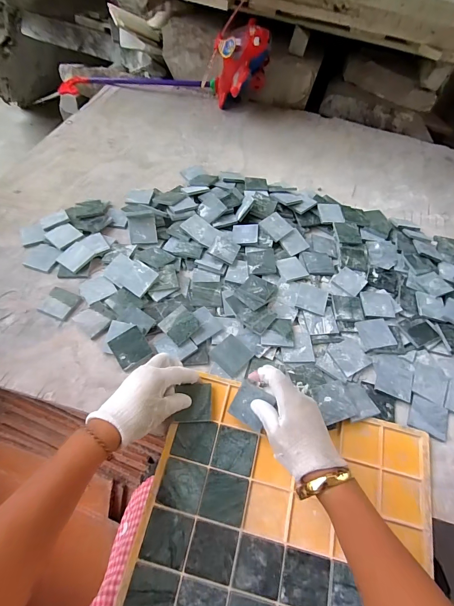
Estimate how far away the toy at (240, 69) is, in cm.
80.4
